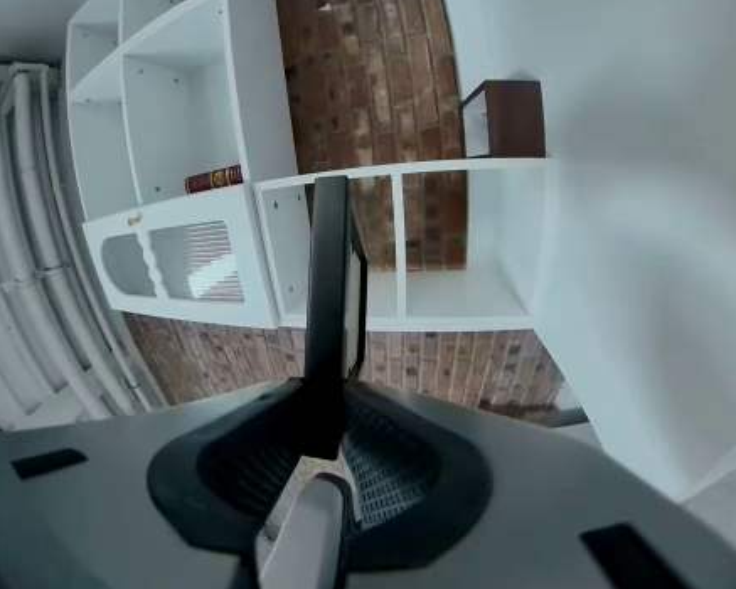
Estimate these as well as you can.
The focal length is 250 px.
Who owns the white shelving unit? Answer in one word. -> Unknown
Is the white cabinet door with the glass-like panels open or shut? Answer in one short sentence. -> The door looks shut.
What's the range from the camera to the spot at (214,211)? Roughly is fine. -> 40 cm
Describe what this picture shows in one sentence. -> A wide-angle view past a dark gripper shows white shelving against a brick-patterned wall, with a dark red book and a dark brown box on the shelves and white pipes at the left.
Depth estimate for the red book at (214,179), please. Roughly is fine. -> 46 cm
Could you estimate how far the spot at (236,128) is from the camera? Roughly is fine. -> 34 cm
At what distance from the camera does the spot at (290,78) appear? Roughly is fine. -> 52 cm
